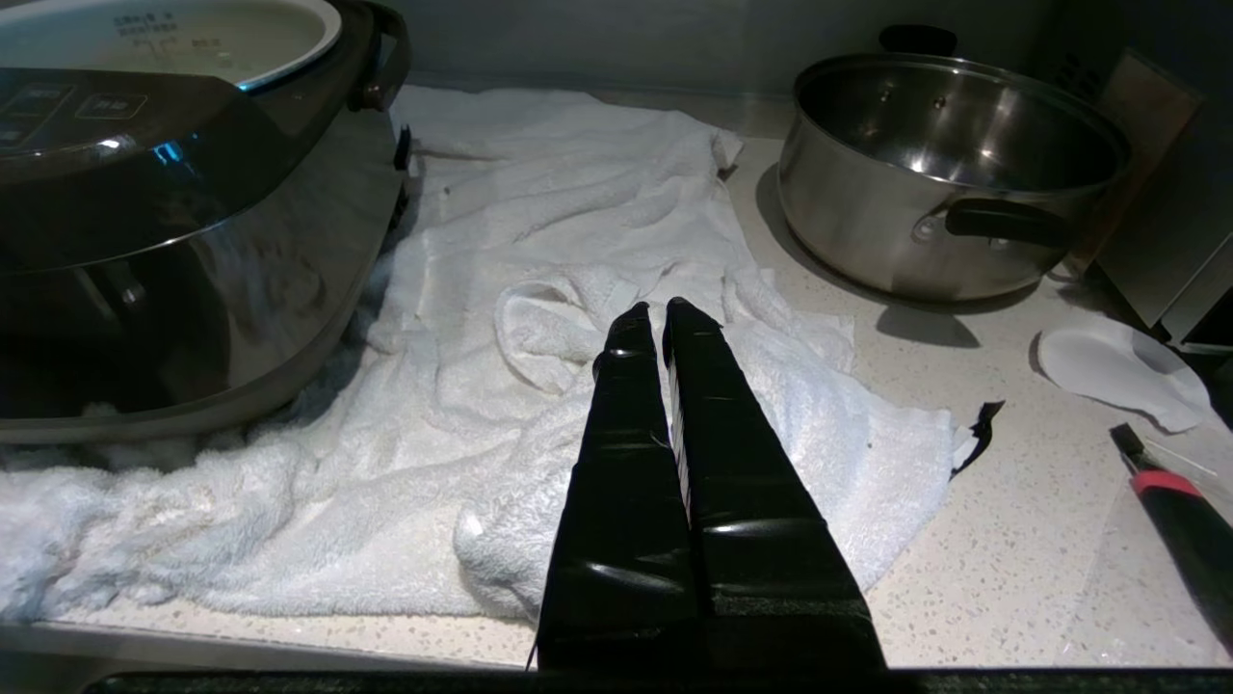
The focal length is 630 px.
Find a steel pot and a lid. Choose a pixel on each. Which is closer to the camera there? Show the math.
Steel pot: at (952, 162), depth ~ 59.0 cm
Lid: at (242, 41), depth ~ 48.5 cm
Compare the depths: 48.5 < 59.0
Answer: lid
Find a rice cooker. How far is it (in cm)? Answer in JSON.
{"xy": [203, 150], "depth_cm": 26.0}
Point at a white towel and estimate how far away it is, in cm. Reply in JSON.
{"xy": [374, 507], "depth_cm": 33.1}
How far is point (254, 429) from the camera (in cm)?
36.6
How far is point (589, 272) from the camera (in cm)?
46.2
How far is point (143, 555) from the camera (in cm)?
30.6
